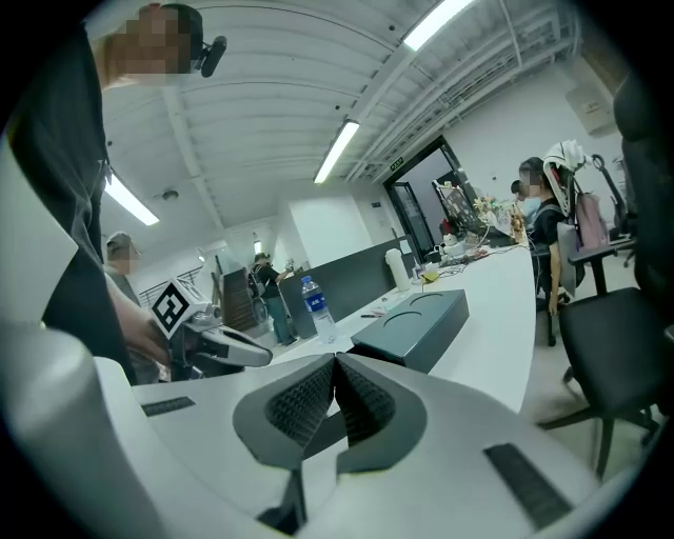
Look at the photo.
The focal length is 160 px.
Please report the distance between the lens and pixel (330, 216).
Looking through the camera, pixel (330, 216) is about 2968mm away.

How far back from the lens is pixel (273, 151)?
Relative to the camera, pixel (273, 151) sits at a depth of 1895mm.

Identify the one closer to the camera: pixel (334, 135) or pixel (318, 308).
Between pixel (334, 135) and pixel (318, 308), the one closer to the camera is pixel (318, 308).

